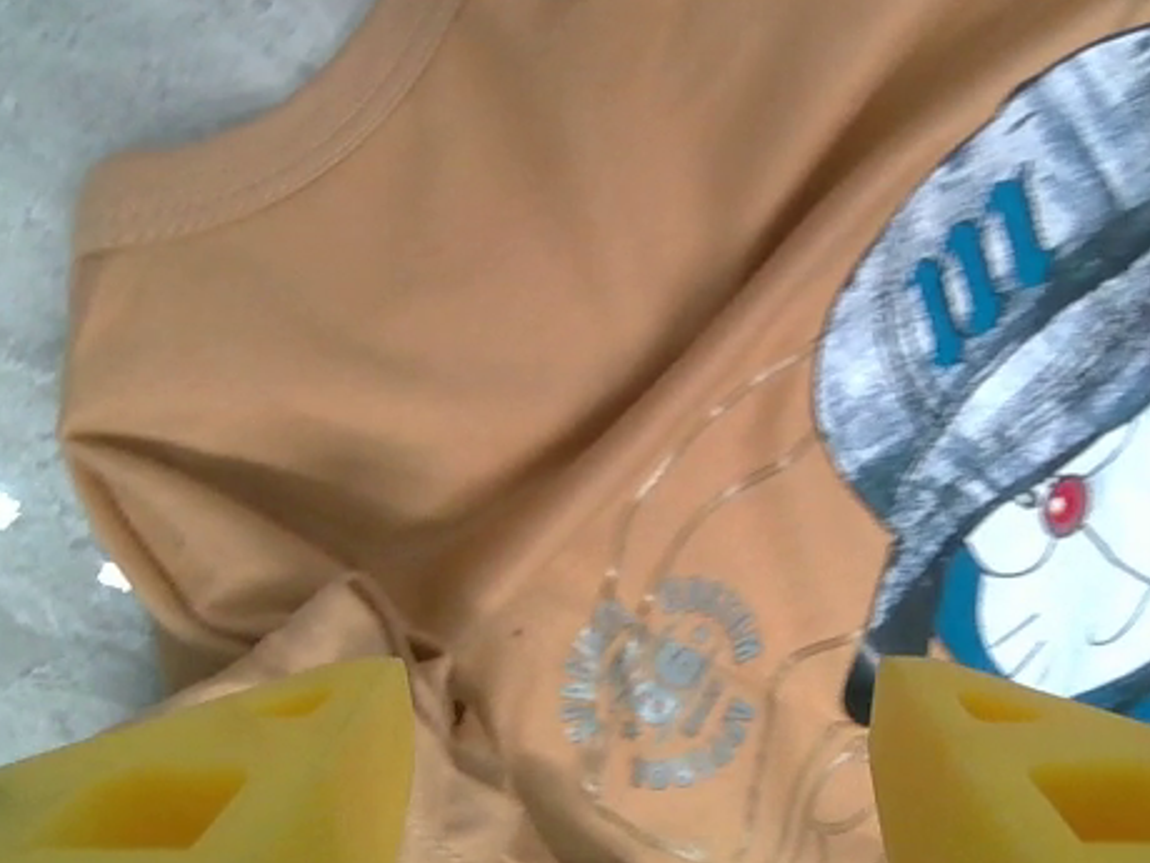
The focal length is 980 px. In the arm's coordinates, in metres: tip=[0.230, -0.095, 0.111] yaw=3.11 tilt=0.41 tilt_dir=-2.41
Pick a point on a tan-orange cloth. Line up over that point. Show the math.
Tan-orange cloth: at (478, 368)
Spot straight below the gripper: (484, 446)
Offset right in the picture ≈ 0.000 m
Offset up in the picture ≈ 0.015 m
Picture right, in the arm's axes = (cos(yaw), sin(yaw)) = (cos(3.11), sin(3.11)) = (-1.000, 0.032)
Picture up, in the arm's axes = (-sin(yaw), cos(yaw)) = (-0.032, -1.000)
Move = offset right × picture right + offset up × picture up = 0.000 × (-1.000, 0.032) + 0.015 × (-0.032, -1.000) = (0.000, -0.015) m
Target = tip + move = (0.230, -0.095) + (0.000, -0.015) = (0.230, -0.110) m
Length of the move = √(0.000² + (-0.015)²) = 0.015 m
Already lined up (within 0.02 m)? 0.015 < 0.02, so yes
